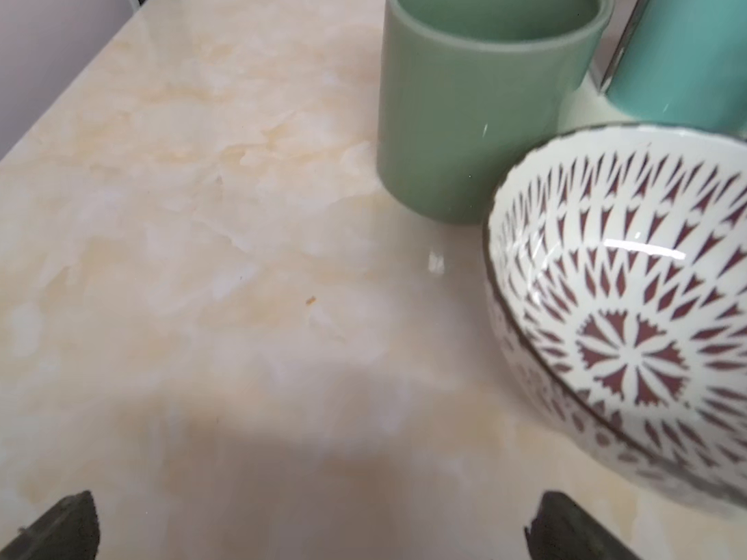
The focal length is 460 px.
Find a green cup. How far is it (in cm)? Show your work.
Pixel: (475, 103)
Edge pixels: (382, 42), (559, 116)
Size in pixels = √((559 - 382)² + (116 - 42)²) = 192 px
True size ≈ 7.0 cm
Distance from the camera = focal length × true size / size in pixels = 460 × 7.0 / 192 = 16.8 cm
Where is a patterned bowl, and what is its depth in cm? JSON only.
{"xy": [711, 330], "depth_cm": 14.7}
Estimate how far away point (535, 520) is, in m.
0.095
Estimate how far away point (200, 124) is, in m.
0.265
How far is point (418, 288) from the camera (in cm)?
18.7
